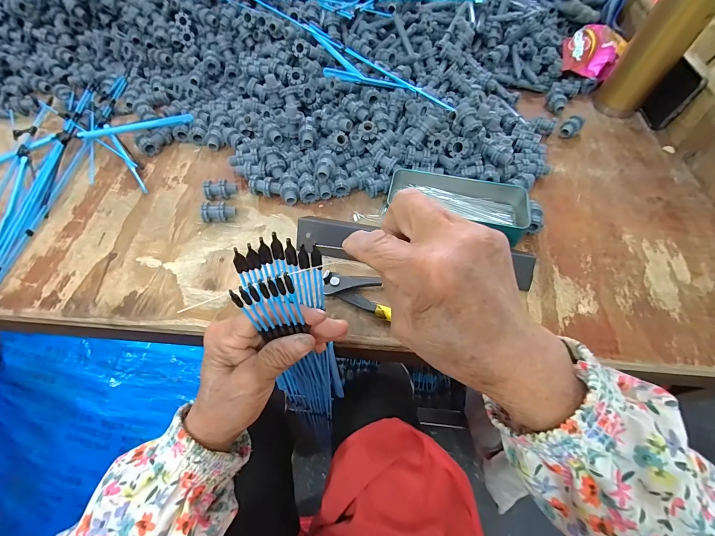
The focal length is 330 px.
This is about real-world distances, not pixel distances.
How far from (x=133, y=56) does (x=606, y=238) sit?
0.74 metres

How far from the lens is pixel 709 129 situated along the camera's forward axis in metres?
0.42

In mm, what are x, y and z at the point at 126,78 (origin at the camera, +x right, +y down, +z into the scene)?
(-367, -302, 524)

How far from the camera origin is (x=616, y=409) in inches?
6.63

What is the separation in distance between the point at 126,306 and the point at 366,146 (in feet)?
1.07

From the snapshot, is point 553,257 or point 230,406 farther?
point 553,257

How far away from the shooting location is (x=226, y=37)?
0.52 metres

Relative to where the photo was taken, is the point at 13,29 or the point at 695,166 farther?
the point at 13,29

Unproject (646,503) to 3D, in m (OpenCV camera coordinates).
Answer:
(0.140, 0.115, 0.161)

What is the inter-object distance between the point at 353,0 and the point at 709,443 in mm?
1524

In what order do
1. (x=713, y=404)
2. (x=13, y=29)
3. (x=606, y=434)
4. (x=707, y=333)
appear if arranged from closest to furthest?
(x=606, y=434)
(x=707, y=333)
(x=13, y=29)
(x=713, y=404)

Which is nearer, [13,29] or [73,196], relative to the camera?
[73,196]

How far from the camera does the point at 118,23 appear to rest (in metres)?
0.56

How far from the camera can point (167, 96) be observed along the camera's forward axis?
51.1 centimetres

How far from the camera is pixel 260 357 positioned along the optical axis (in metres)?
0.24

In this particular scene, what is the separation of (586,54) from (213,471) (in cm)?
73.2

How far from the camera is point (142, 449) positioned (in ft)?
0.83

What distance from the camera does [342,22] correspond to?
51.7 centimetres

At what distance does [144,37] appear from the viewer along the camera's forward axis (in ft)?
1.79

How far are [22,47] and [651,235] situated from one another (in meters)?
0.96

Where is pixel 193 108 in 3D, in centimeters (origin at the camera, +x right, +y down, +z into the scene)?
(-23.6, -23.1, 47.8)

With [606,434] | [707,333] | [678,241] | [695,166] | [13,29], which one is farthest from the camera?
[13,29]

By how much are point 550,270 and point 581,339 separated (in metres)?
0.08
